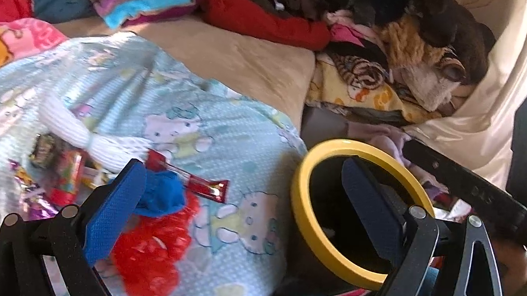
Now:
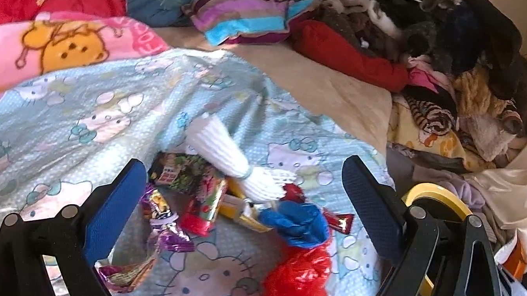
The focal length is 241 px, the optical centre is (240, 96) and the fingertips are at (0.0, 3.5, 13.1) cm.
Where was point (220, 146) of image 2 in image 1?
[58, 119]
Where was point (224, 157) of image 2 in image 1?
[63, 129]
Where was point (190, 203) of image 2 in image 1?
[55, 177]
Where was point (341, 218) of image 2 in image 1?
[213, 186]
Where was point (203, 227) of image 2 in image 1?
[63, 198]
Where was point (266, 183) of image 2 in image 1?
[112, 152]
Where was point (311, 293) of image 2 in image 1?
[148, 265]
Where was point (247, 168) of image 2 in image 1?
[87, 138]
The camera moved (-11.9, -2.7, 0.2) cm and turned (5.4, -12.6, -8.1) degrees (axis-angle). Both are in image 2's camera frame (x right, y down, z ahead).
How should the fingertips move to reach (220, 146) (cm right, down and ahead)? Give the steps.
Same point in image 1: (58, 119)
Lens distortion: too large to triangulate
Depth by eye ≈ 21.4 cm
Right of the camera = (x − centre x) × depth ÷ focal length = (220 − 240) × 21.4 ÷ 241 = -1.8 cm
Down from the camera = (y − centre y) × depth ÷ focal length = (146 − 96) × 21.4 ÷ 241 = 4.4 cm
From the fingertips = (right, down, depth) − fingertips = (-1.8, 4.4, 21.4) − (0.0, 3.5, 13.1) = (-1.8, 0.9, 8.3) cm
Would the fingertips close on that exact spot? no
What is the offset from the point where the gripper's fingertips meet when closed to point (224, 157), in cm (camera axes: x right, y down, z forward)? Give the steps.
Same point in image 1: (63, 129)
Lens distortion: too large to triangulate
Depth by eye ≈ 21.6 cm
Right of the camera = (x − centre x) × depth ÷ focal length = (224 − 240) × 21.6 ÷ 241 = -1.4 cm
Down from the camera = (y − centre y) × depth ÷ focal length = (157 − 96) × 21.6 ÷ 241 = 5.5 cm
From the fingertips = (right, down, depth) − fingertips = (-1.4, 5.5, 21.6) − (0.0, 3.5, 13.1) = (-1.4, 2.0, 8.5) cm
Would the fingertips close on that exact spot? no
